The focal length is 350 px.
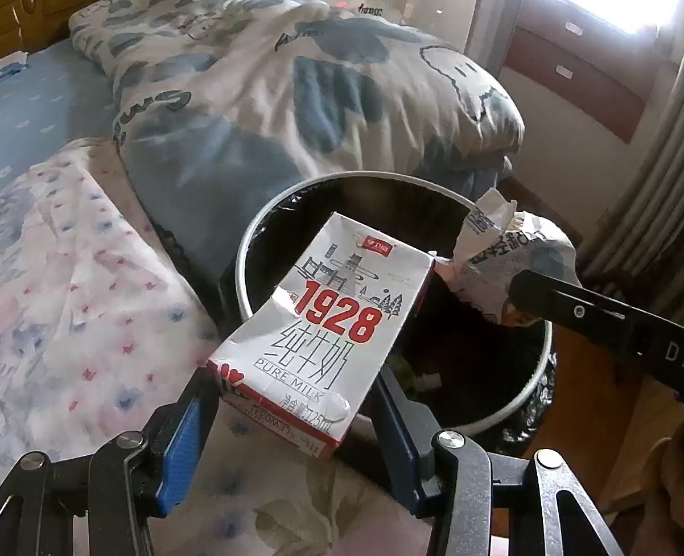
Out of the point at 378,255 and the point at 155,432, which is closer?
the point at 155,432

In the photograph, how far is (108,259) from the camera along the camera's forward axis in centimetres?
19.4

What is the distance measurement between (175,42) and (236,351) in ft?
2.600

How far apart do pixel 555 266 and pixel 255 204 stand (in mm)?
223

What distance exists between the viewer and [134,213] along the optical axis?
27.0cm

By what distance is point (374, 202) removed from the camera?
0.277 m

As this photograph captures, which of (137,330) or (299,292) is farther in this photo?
(137,330)

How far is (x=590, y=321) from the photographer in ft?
0.387

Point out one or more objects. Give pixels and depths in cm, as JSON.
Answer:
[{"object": "red-and-white milk carton", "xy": [322, 331], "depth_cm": 11.1}]

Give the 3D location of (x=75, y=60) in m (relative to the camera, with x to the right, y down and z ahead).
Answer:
(-0.942, -0.831, 0.831)

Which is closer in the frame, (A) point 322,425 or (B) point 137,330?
(A) point 322,425

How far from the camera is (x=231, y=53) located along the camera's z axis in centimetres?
39.6

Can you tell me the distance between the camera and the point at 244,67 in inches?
14.62

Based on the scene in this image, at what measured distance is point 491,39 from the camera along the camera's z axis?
58.6 cm

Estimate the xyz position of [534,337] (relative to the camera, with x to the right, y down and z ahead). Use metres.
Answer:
(0.125, 0.036, 0.199)

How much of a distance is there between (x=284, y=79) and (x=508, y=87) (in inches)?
53.22

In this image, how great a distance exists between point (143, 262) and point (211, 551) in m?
0.172

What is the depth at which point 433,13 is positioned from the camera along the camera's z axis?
2.176 ft
